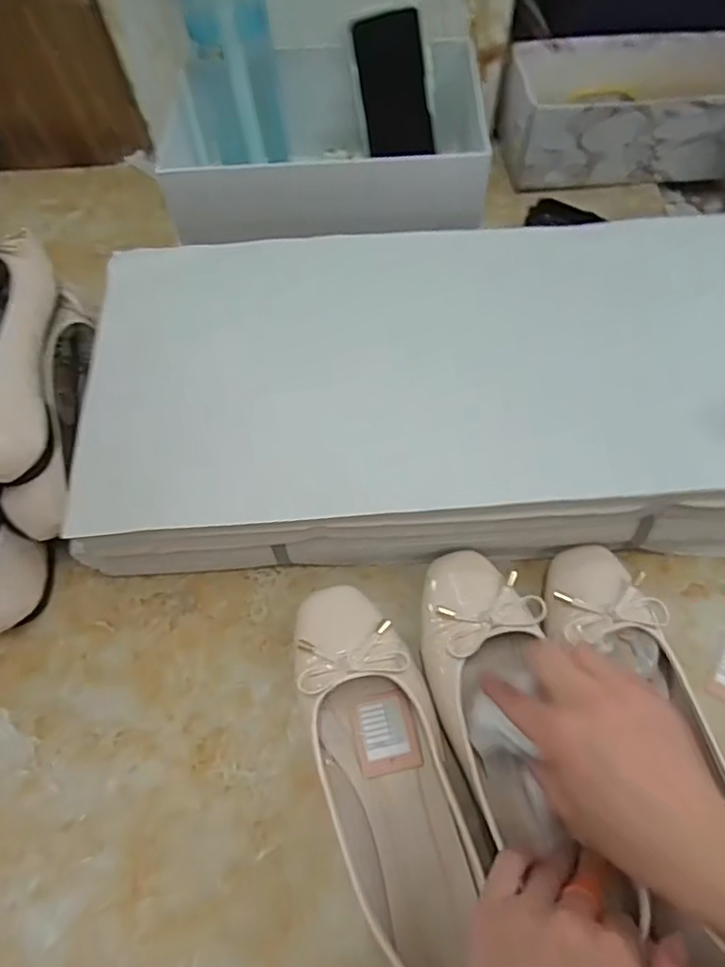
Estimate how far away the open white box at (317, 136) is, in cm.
59.8
